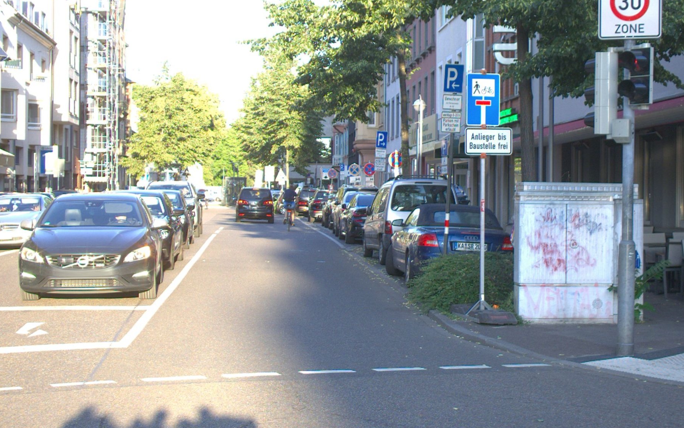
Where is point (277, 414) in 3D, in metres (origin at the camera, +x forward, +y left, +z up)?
(8.77, 0.44, -1.34)

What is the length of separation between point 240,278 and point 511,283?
6.01 m

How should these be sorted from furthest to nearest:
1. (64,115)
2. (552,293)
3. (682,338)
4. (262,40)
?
(64,115)
(262,40)
(552,293)
(682,338)

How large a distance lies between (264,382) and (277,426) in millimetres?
1927

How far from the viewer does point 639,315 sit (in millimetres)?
15221

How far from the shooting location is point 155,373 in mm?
10680

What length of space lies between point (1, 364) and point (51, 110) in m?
65.0

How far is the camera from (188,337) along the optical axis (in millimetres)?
13104

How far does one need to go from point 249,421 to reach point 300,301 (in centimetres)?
890

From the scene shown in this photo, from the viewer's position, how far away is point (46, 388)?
31.8ft

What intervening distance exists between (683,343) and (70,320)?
21.9 ft

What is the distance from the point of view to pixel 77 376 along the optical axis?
34.0 feet

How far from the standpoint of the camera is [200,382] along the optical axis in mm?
10064

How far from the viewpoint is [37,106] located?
66251mm

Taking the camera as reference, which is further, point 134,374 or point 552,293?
point 552,293

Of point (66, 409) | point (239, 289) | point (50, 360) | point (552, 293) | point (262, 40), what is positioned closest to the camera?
point (66, 409)

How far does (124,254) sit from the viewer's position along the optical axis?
1704 centimetres

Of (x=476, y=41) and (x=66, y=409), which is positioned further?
(x=476, y=41)

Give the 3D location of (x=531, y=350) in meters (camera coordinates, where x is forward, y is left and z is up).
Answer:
(13.09, -1.90, -1.36)

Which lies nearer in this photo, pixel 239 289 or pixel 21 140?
pixel 239 289

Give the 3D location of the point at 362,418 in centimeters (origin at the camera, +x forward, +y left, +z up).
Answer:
(863, -14, -134)

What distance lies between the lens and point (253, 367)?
36.1 ft

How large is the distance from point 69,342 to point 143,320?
2.01 meters
